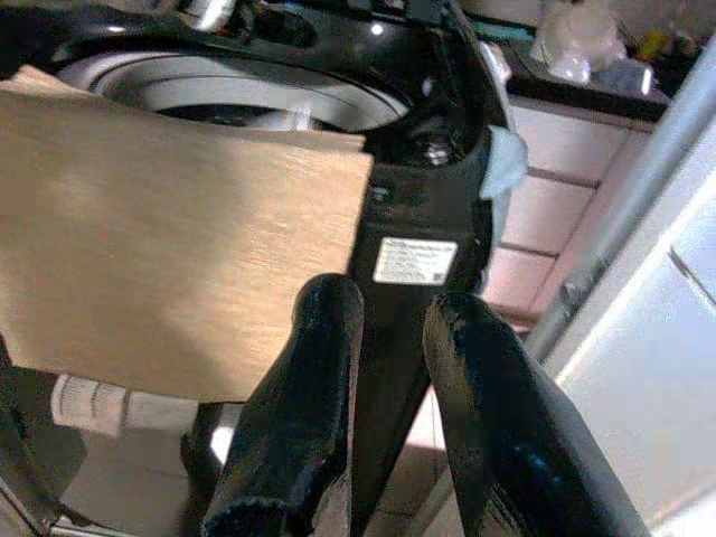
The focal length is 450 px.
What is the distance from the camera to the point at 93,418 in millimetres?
470

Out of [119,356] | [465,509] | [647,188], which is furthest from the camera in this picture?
[119,356]

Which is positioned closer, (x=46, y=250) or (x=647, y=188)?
(x=647, y=188)

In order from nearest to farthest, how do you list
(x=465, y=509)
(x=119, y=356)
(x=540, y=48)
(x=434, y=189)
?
(x=465, y=509) → (x=434, y=189) → (x=119, y=356) → (x=540, y=48)

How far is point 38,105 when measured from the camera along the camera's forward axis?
1.046 feet

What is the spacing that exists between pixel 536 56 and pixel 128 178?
37.50 inches

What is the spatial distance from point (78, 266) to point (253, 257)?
152 millimetres

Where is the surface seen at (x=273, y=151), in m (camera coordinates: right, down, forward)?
(-0.060, -0.081, 0.326)

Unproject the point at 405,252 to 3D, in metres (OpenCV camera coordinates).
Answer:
(0.040, -0.009, 0.371)

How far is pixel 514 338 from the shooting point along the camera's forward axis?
7.9 cm

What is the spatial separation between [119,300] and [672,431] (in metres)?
0.420

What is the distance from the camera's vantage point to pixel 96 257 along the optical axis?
0.376 m

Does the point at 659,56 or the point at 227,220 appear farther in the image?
the point at 659,56

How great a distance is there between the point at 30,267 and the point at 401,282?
0.318 m

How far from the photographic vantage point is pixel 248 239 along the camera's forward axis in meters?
0.359

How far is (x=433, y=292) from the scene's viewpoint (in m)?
0.395

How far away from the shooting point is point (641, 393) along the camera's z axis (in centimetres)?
28.3

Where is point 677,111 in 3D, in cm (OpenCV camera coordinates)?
(18.4, -8.7, 25.8)

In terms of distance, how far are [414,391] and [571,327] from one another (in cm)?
18.3

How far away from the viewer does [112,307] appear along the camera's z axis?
40.5 cm

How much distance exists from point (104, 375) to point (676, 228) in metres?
0.500

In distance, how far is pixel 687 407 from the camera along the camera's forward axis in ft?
0.813
